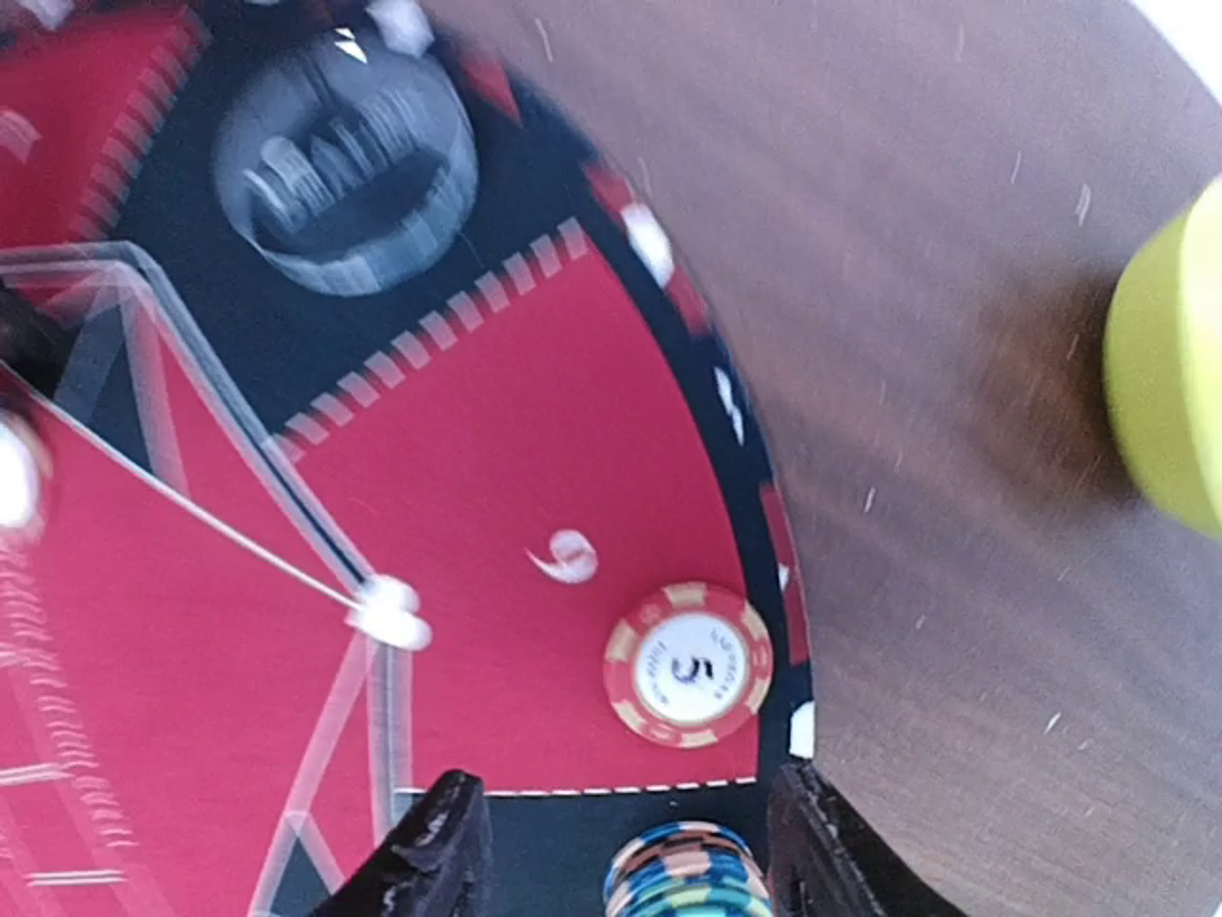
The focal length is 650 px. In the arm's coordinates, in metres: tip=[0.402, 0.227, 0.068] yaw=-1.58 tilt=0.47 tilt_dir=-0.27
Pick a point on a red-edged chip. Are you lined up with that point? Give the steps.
Red-edged chip: at (690, 658)
Going straight down, the gripper lands at: (598, 698)
Gap right in the image ≈ 0.021 m
Gap up in the image ≈ 0.010 m
Image right, in the arm's axes = (cos(yaw), sin(yaw)) = (cos(-1.58), sin(-1.58)) = (-0.009, -1.000)
Image up, in the arm's axes = (-sin(yaw), cos(yaw)) = (1.000, -0.009)
Move = gap right · image right + gap up · image up = 0.021 · (-0.009, -1.000) + 0.010 · (1.000, -0.009) = (0.010, -0.021) m
New position = tip + move = (0.402, 0.227) + (0.010, -0.021) = (0.412, 0.206) m
Distance to move = √(0.010² + (-0.021)²) = 0.023 m
Lined up (within 0.02 m)? 0.023 ≥ 0.02, so no
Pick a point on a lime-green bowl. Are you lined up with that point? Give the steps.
Lime-green bowl: at (1165, 323)
Going straight down, the gripper lands at: (598, 698)
Gap right in the image ≈ 0.143 m
Gap up in the image ≈ 0.086 m
Image right, in the arm's axes = (cos(yaw), sin(yaw)) = (cos(-1.58), sin(-1.58)) = (-0.009, -1.000)
Image up, in the arm's axes = (-sin(yaw), cos(yaw)) = (1.000, -0.009)
Move = gap right · image right + gap up · image up = 0.143 · (-0.009, -1.000) + 0.086 · (1.000, -0.009) = (0.085, -0.144) m
New position = tip + move = (0.402, 0.227) + (0.085, -0.144) = (0.487, 0.083) m
Distance to move = √(0.085² + (-0.144)²) = 0.167 m
Lined up (within 0.02 m)? 0.167 ≥ 0.02, so no
